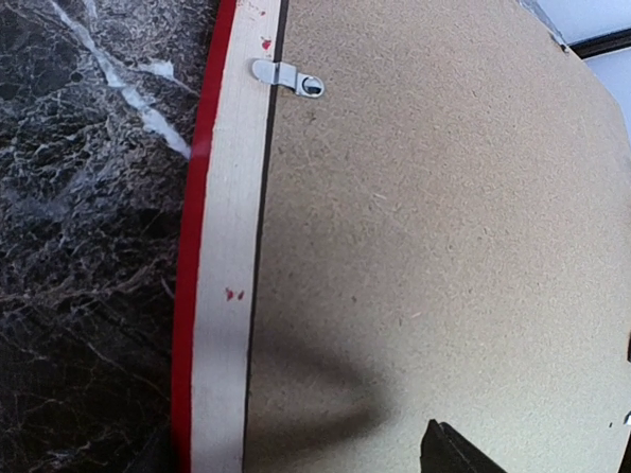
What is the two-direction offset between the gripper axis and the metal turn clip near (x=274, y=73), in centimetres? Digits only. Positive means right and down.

(-0.8, -9.7)

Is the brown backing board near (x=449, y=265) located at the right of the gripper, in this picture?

Yes

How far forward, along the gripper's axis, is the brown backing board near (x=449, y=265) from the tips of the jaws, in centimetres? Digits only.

5.3

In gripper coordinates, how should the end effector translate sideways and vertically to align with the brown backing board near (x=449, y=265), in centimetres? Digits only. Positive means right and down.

(5.7, -3.2)

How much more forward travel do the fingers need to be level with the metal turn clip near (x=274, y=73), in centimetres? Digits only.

5.4

